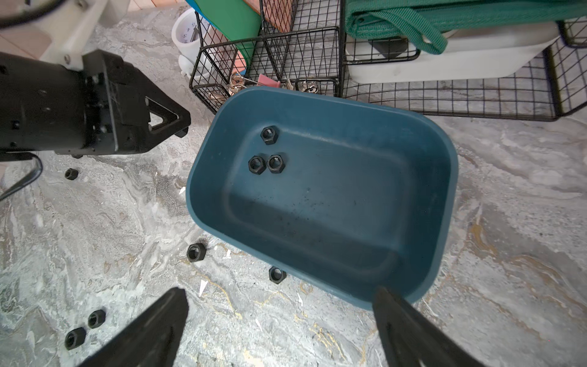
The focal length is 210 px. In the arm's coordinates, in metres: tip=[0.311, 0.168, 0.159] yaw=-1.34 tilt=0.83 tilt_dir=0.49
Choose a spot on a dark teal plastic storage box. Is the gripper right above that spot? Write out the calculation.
Dark teal plastic storage box: at (349, 207)
Spot straight below the gripper: (310, 280)
Error right in the picture ≈ 0.039 m
Error up in the picture ≈ 0.070 m
Picture right, in the arm's axes = (cos(yaw), sin(yaw)) = (cos(-1.34), sin(-1.34)) = (0.229, -0.973)
Picture up, in the arm's axes = (-sin(yaw), cos(yaw)) = (0.973, 0.229)
Move = error right · picture right + error up · picture up = 0.039 · (0.229, -0.973) + 0.070 · (0.973, 0.229) = (0.077, -0.022) m
New position = tip + move = (0.311, 0.168) + (0.077, -0.022) = (0.388, 0.146) m
Length of the move = √(0.077² + (-0.022)²) = 0.080 m
Lined up (within 0.02 m)? 0.080 ≥ 0.02, so no
